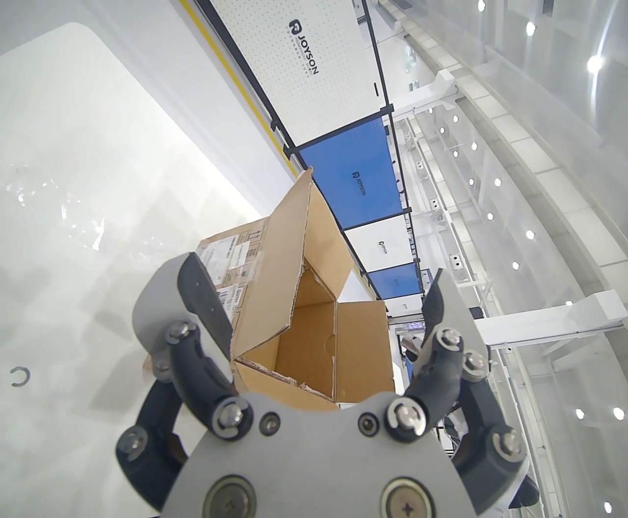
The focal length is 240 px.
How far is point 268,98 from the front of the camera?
2.12 m

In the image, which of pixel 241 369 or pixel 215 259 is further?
pixel 215 259

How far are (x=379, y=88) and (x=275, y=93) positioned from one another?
93.0cm

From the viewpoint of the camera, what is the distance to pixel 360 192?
2.99 meters

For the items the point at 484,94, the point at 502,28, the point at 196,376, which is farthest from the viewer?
the point at 484,94

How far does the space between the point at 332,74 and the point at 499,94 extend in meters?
5.40

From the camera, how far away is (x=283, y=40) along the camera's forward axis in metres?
1.77

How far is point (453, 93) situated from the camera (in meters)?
5.51

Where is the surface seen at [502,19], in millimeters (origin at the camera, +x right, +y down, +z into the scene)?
(3685, -4882, 4155)

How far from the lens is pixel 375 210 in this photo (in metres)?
3.24

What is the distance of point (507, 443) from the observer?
0.199 ft

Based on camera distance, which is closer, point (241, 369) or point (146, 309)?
point (146, 309)

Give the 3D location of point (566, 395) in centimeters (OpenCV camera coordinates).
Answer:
(528.5, 295.5, 453.1)

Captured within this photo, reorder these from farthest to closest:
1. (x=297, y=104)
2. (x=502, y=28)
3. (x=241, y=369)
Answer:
(x=502, y=28) → (x=297, y=104) → (x=241, y=369)

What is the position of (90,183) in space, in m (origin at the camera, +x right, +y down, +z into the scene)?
(-0.306, -0.099, 0.292)

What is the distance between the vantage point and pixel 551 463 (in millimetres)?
4439

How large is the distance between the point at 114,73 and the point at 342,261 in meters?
0.56

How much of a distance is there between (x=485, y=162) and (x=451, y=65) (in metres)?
2.66

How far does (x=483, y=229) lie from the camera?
20.371 feet

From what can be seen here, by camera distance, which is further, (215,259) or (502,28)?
(502,28)

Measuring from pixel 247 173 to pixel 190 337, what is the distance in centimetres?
189.8

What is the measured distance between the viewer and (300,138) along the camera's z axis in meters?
2.43

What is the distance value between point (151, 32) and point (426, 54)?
759.2 cm
